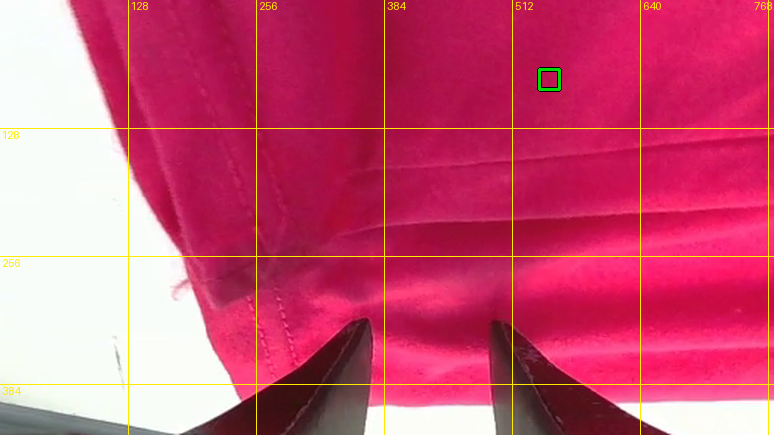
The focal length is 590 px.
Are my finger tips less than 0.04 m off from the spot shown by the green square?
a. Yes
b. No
b
